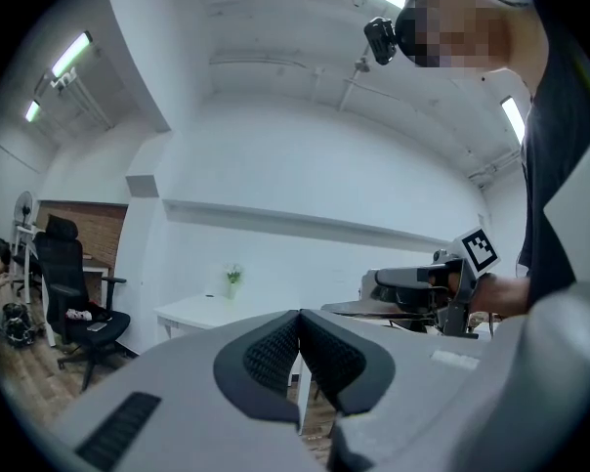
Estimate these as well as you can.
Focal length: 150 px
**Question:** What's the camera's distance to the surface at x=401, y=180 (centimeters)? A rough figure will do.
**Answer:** 145

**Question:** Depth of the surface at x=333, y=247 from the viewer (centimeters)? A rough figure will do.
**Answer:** 134

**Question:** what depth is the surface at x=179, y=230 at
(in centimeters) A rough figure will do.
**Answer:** 122

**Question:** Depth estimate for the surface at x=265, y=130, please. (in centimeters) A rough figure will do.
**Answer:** 136

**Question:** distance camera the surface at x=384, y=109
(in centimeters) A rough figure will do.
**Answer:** 144

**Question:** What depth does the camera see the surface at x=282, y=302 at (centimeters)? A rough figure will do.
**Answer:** 120

